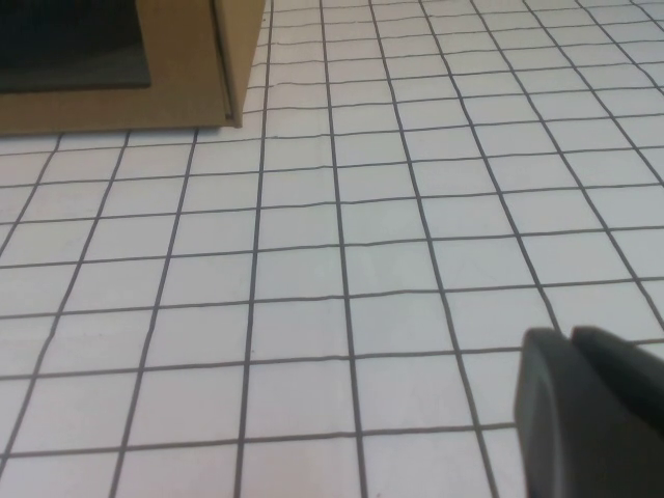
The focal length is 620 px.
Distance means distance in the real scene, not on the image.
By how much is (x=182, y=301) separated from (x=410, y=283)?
117 millimetres

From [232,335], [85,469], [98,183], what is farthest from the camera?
[98,183]

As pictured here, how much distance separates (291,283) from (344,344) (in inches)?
1.99

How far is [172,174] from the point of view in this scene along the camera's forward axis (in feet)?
1.335

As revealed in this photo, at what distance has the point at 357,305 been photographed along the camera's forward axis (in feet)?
1.019

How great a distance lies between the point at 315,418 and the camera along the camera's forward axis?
262 mm

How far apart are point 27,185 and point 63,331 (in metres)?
0.144

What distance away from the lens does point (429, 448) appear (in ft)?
0.817

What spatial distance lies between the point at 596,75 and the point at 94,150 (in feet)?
1.236

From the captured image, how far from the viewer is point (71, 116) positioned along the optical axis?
436 mm

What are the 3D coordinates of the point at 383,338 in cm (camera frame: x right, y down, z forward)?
(2.8, 3.6, 29.3)

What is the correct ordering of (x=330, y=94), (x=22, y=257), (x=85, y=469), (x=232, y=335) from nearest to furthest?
(x=85, y=469), (x=232, y=335), (x=22, y=257), (x=330, y=94)

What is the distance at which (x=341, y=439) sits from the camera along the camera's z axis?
0.254m

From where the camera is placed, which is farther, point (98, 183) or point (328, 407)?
point (98, 183)

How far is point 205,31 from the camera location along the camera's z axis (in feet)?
1.300

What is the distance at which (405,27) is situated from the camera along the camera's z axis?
0.574 metres

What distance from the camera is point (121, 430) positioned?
26.2 cm

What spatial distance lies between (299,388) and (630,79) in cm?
37.4

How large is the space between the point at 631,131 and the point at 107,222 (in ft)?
1.128

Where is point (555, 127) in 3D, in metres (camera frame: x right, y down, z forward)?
(0.159, -0.093, 0.430)

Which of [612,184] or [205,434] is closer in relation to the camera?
[205,434]

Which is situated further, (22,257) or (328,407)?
(22,257)

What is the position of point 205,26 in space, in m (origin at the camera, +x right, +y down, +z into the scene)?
(-0.073, -0.148, 0.394)
